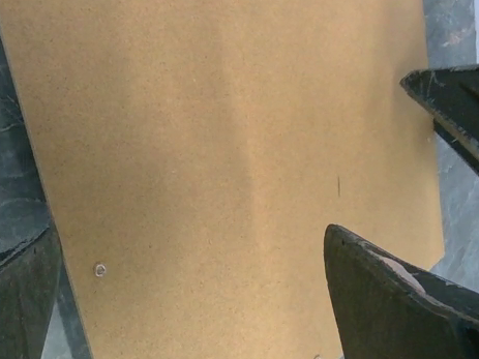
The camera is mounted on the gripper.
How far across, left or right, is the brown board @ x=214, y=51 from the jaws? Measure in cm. 1.0 cm right
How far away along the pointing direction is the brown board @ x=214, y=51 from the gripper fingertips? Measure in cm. about 9.5 cm
